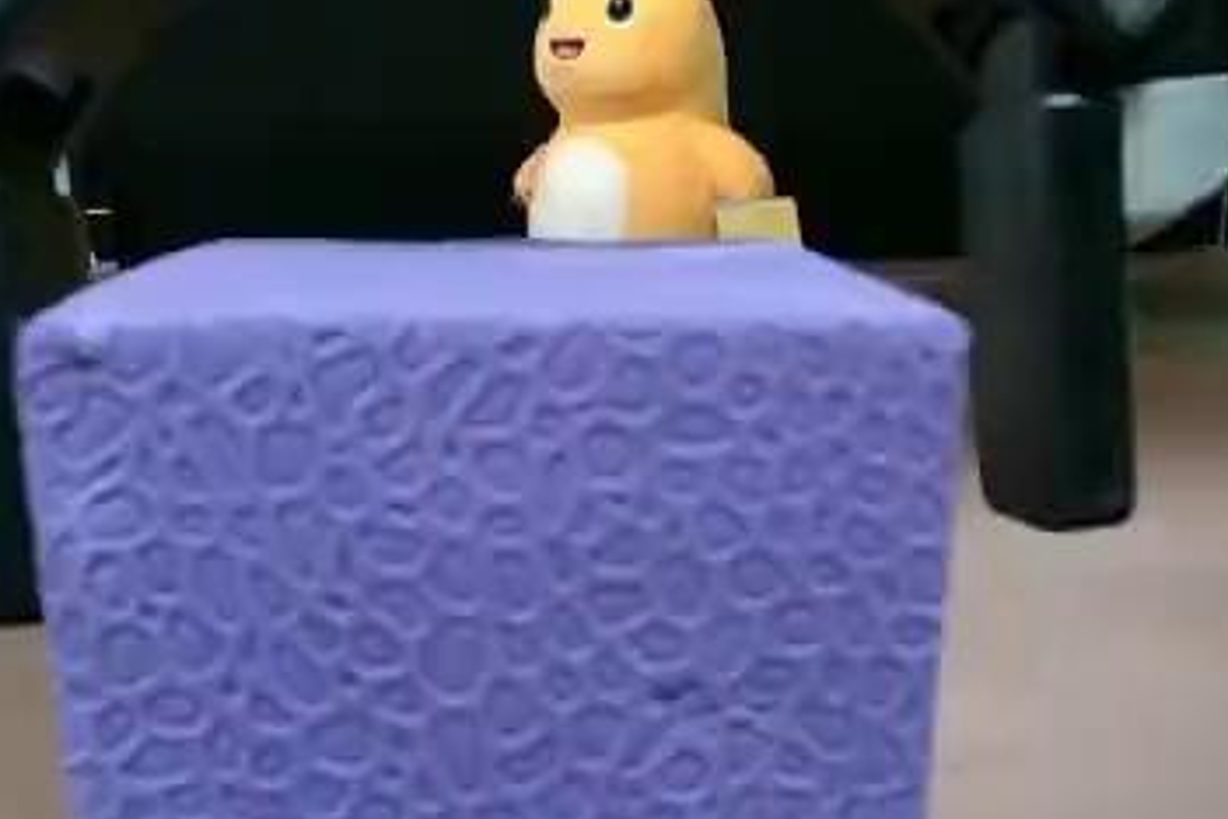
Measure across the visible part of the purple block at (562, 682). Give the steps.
True size ≈ 5.5 cm
Opposite edges: (61, 700), (935, 670)
Apparent size = √((935 − 61)² + (700 − 670)²) = 875 px
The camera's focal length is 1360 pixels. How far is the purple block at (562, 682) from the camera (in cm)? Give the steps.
Depth = focal length × true size / apparent size = 1360 × 5.5 / 875 = 8.5 cm
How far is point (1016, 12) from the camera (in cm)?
12.8
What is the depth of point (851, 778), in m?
0.09
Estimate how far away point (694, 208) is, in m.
0.81
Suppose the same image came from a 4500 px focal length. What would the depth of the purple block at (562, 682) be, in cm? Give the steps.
Depth = focal length × true size / apparent size = 4500 × 5.5 / 875 = 28.3 cm
